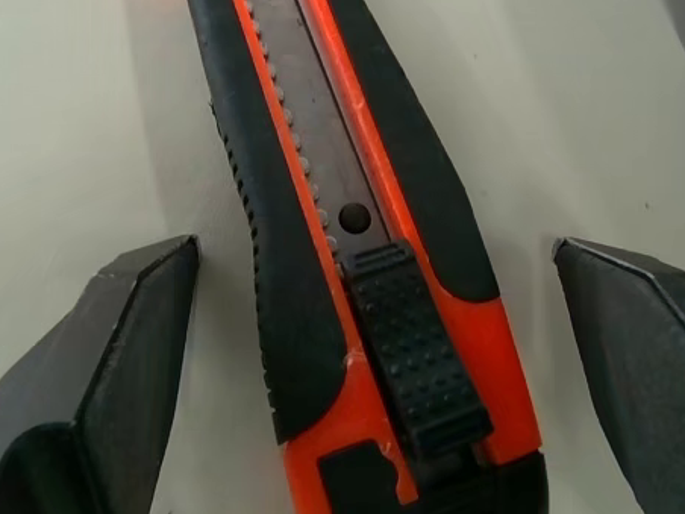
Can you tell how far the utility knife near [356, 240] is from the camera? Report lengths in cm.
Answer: The camera is 9.1 centimetres from the utility knife near [356, 240].
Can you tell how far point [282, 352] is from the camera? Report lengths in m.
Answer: Approximately 0.082 metres.
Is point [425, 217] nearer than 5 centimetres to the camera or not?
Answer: No.
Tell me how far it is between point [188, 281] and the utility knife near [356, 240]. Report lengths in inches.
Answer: 1.1 inches
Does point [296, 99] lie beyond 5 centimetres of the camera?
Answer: Yes.
